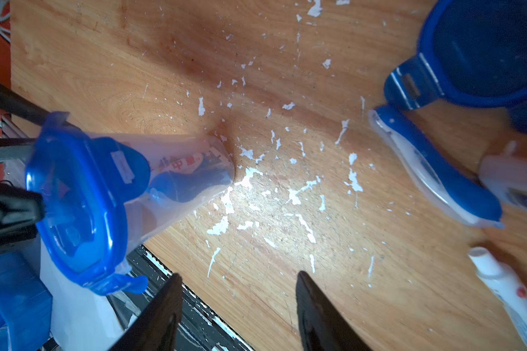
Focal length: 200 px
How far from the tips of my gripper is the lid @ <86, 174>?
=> It's 0.090 m.
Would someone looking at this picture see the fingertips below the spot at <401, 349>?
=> No.
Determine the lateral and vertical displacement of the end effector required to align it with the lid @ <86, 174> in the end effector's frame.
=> The gripper should go 0.075 m left and 0.044 m up.
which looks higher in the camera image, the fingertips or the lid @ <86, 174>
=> In the camera image, the lid @ <86, 174> appears higher than the fingertips.
